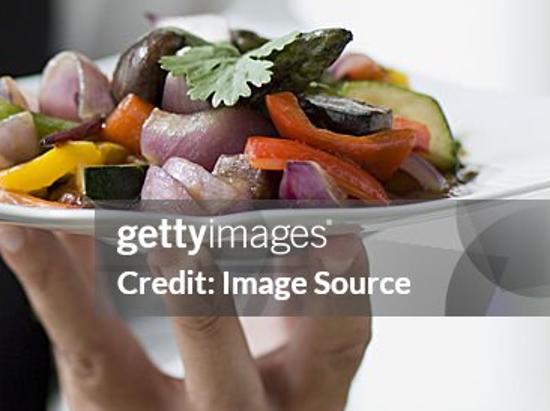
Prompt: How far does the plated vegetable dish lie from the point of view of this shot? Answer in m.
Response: 0.666

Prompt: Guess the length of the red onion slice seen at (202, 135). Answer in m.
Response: 0.038

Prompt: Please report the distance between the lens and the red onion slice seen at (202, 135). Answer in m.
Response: 0.665

